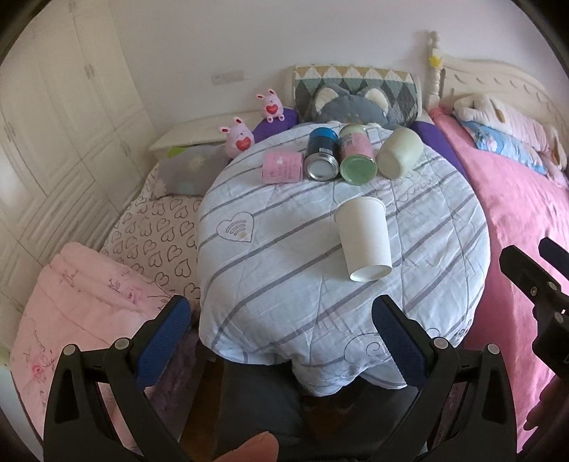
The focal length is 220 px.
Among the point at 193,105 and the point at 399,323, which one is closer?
the point at 399,323

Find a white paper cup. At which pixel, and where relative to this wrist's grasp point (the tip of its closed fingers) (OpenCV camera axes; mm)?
(363, 240), offset (95, -28, 105)

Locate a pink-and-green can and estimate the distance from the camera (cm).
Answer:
(356, 155), 32.9 cm

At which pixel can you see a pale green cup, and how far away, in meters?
(399,152), 0.329 meters

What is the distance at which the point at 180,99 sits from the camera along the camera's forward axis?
1382 millimetres

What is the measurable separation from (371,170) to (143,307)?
27.35 inches

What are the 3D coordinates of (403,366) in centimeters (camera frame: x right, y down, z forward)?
(5.2, 5.5, 6.9)

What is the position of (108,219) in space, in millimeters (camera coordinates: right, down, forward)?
(-1417, -124, 1402)

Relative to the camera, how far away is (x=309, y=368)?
0.25m

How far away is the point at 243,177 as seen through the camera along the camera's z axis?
0.43 meters

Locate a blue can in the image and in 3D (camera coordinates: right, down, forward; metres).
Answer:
(323,154), at (0.073, -0.135, 0.349)

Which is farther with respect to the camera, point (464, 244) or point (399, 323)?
point (464, 244)

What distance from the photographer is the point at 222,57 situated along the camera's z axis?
105.6cm

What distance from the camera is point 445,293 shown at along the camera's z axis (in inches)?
8.47

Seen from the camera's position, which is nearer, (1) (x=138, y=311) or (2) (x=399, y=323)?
(2) (x=399, y=323)

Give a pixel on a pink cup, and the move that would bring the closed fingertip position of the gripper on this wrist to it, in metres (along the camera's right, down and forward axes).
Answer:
(283, 167), offset (0.006, -0.149, 0.230)

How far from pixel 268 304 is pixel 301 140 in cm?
39.8

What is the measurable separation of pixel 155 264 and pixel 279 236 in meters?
0.80

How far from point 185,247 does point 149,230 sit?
0.32 m

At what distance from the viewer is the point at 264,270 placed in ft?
0.95

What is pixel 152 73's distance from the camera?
119.1cm

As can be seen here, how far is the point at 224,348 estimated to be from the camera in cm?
34.1

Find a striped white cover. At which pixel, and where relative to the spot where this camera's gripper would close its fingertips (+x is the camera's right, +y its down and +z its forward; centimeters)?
(285, 277), offset (0.7, 2.1, 14.7)
